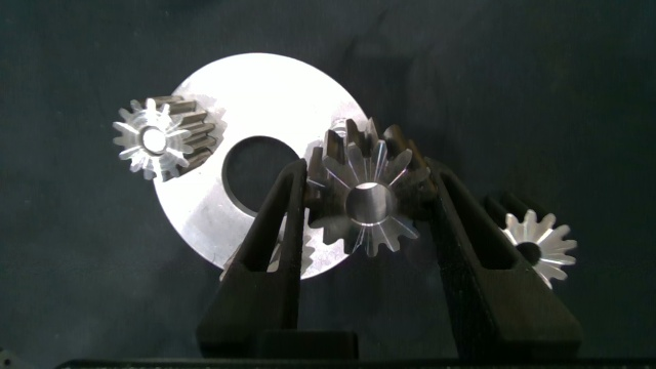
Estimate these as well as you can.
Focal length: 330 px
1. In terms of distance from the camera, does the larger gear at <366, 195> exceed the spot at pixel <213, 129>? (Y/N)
N
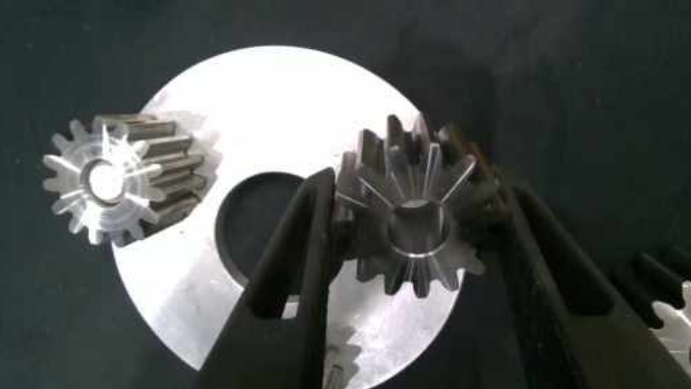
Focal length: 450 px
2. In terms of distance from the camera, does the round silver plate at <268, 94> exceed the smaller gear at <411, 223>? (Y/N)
Y
